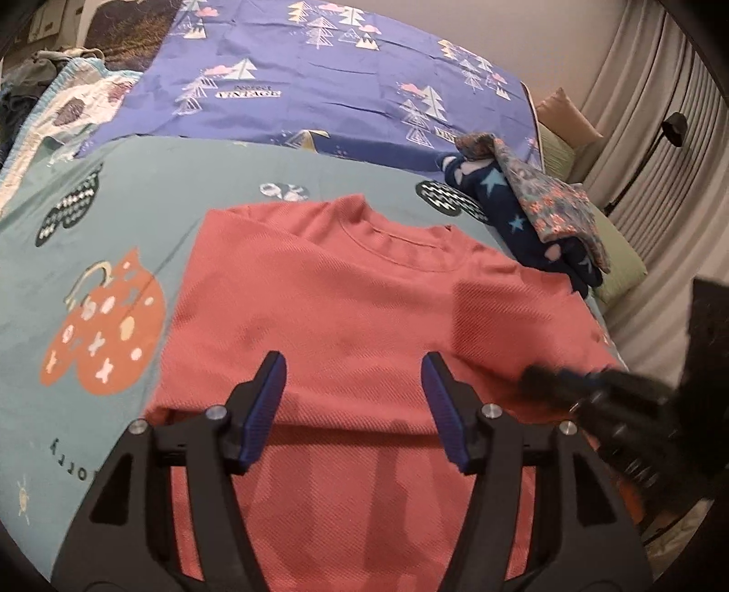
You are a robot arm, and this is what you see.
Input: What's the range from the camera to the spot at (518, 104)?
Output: It's about 869 mm away.
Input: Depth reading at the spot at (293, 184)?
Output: Somewhere near 273 mm.
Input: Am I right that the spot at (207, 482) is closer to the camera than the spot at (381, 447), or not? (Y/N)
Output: Y.
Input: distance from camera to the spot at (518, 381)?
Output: Roughly 141 mm from the viewpoint.
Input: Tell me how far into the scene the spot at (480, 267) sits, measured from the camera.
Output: The spot at (480, 267) sits about 269 mm away.
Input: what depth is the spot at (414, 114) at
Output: 673 mm.
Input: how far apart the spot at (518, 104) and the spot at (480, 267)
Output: Roughly 1147 mm.
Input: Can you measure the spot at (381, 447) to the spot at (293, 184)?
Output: The distance is about 250 mm.
